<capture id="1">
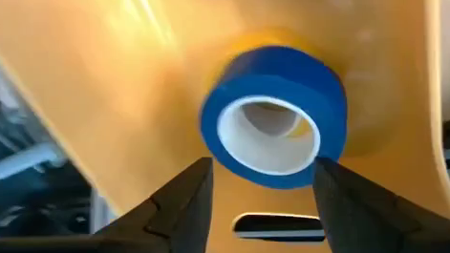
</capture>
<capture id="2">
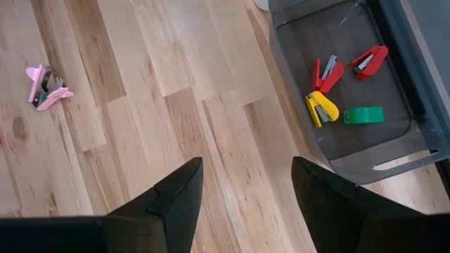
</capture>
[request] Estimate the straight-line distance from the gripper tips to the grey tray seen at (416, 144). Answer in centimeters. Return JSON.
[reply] {"estimate_cm": 25}
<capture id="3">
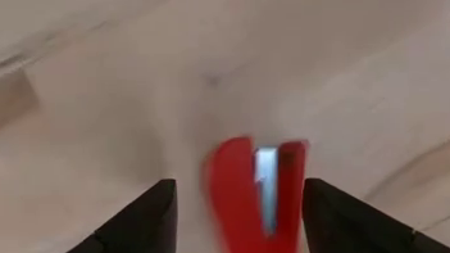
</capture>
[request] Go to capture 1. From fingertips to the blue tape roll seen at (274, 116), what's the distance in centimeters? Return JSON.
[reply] {"estimate_cm": 5}
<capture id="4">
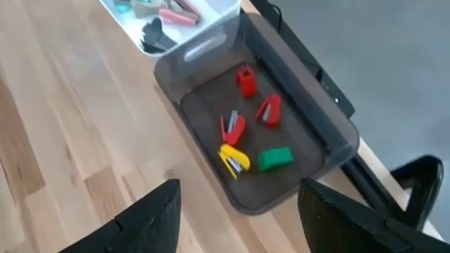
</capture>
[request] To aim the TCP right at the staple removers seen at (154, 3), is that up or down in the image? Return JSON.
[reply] {"estimate": "up"}
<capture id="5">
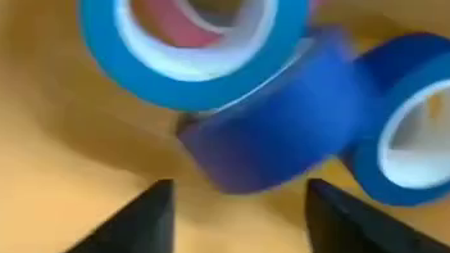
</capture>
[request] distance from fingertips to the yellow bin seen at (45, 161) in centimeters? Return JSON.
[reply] {"estimate_cm": 8}
